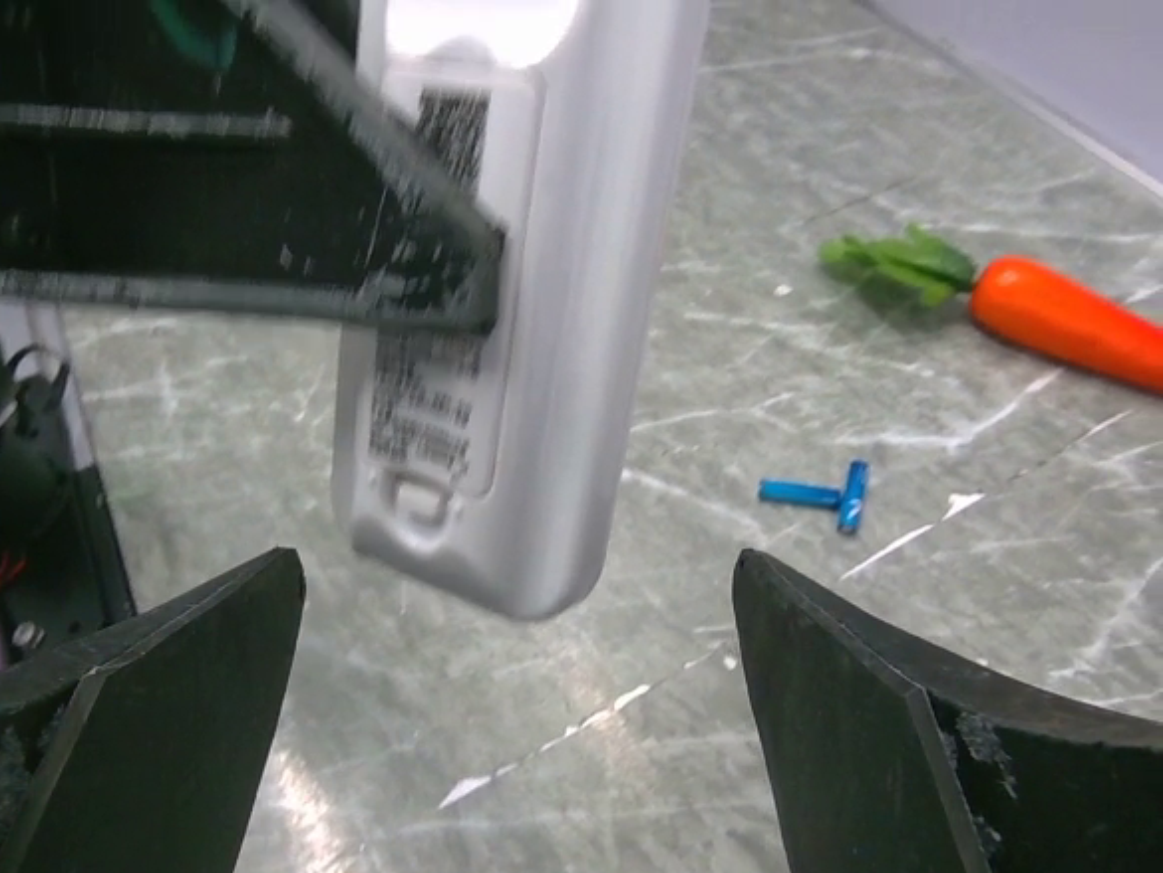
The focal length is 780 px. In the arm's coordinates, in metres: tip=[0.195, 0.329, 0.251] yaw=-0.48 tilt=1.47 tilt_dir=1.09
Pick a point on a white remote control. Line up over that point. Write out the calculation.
White remote control: at (480, 446)
Spot straight below the gripper: (513, 569)
Error right in the image ≈ 0.000 m
Error up in the image ≈ -0.003 m
Image right, in the arm's axes = (cos(yaw), sin(yaw)) = (cos(-0.48), sin(-0.48)) = (0.887, -0.462)
Image up, in the arm's axes = (-sin(yaw), cos(yaw)) = (0.462, 0.887)
Move = error right × image right + error up × image up = 0.000 × (0.887, -0.462) + (-0.003) × (0.462, 0.887) = (-0.001, -0.003) m
Goal = tip + move = (0.195, 0.329) + (-0.001, -0.003) = (0.194, 0.326) m
Distance to move = √((-0.001)² + (-0.003)²) = 0.003 m
Already lined up (within 0.02 m)? 0.003 < 0.02, so yes
